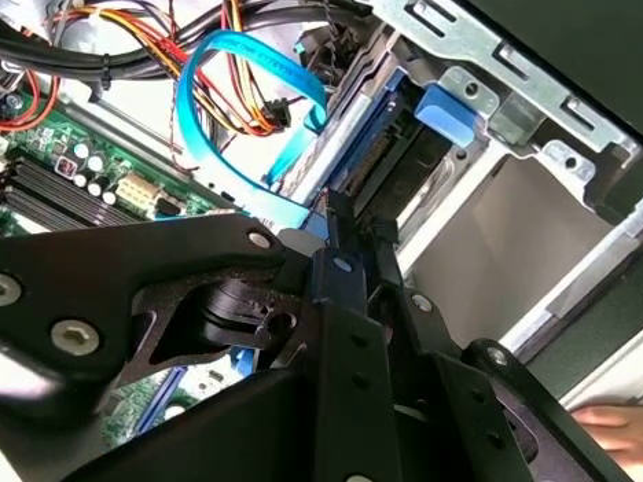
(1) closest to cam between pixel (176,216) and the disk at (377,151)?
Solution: The disk at (377,151), by the look of it.
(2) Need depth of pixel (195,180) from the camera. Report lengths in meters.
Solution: Roughly 0.324 m from the viewpoint.
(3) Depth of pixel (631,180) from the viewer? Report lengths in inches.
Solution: The depth is 5.7 in.
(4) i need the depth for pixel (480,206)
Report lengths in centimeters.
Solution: Depth: 30.1 cm.
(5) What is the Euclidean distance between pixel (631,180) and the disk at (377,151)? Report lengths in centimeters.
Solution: Close to 6.9 cm.
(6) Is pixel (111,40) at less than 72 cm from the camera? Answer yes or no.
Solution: yes
